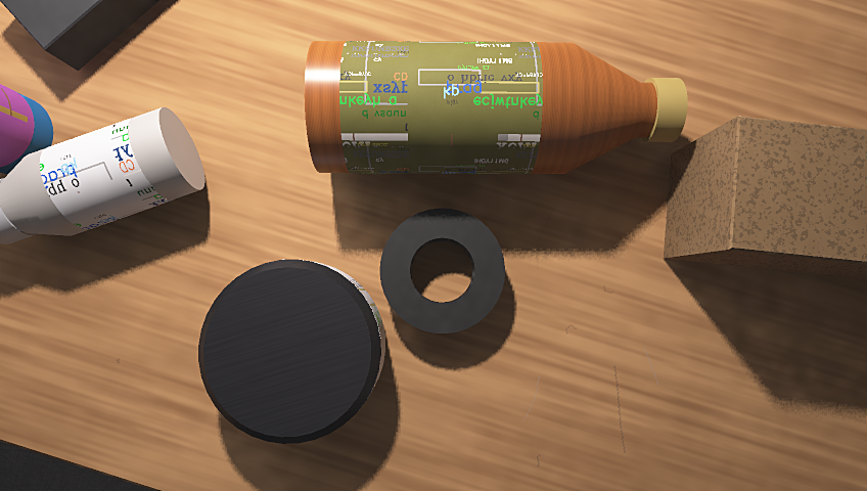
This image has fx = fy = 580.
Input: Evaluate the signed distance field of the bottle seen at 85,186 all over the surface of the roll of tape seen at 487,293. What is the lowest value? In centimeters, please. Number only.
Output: 10
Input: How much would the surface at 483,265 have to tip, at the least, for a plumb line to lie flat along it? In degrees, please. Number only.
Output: 90
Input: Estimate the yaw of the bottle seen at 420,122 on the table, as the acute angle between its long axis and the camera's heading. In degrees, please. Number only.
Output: 89
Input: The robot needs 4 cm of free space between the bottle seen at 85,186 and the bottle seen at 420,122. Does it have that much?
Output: yes
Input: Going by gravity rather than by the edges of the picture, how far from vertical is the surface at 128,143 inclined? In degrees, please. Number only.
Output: 82
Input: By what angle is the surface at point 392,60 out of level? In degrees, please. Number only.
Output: 24
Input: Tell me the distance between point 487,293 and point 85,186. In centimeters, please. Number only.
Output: 19
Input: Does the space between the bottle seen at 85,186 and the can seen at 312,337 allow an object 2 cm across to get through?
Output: yes
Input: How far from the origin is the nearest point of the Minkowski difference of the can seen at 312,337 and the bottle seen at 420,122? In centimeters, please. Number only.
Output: 4
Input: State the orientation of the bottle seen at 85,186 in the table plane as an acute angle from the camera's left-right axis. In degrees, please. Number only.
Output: 20
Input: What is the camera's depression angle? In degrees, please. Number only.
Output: 86
